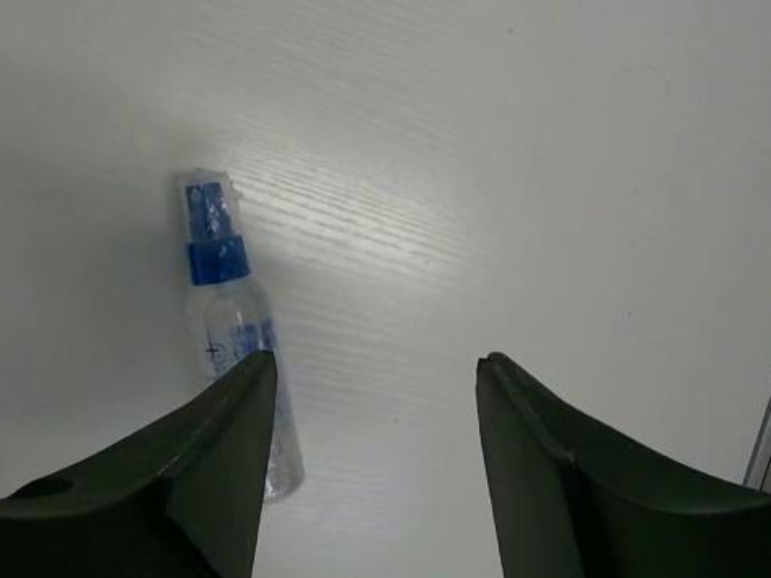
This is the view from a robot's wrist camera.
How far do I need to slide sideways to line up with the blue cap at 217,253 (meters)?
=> left by 0.060 meters
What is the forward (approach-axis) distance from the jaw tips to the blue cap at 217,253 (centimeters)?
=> 8.2 centimeters
